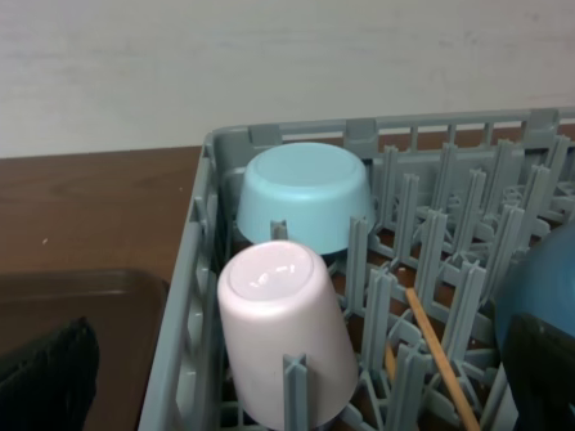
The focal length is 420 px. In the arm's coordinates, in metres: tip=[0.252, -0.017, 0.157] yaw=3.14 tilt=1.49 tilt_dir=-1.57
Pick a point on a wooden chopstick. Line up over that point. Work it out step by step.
Wooden chopstick: at (450, 380)
Spot straight below the gripper: below the picture
Gap right in the picture ~ 0.087 m
Gap up in the picture ~ 0.099 m
Picture right, in the arm's axes = (cos(yaw), sin(yaw)) = (cos(3.14), sin(3.14)) = (-1.000, 0.002)
Picture up, in the arm's axes = (-sin(yaw), cos(yaw)) = (-0.002, -1.000)
Move = gap right * picture right + gap up * picture up = 0.087 * (-1.000, 0.002) + 0.099 * (-0.002, -1.000) = (-0.087, -0.099) m
Goal = tip + move = (0.252, -0.017) + (-0.087, -0.099) = (0.165, -0.116) m
Length of the move = sqrt((-0.087)**2 + (-0.099)**2) = 0.132 m
Lined up before the move (within 0.02 m)? 0.132 >= 0.02, so no
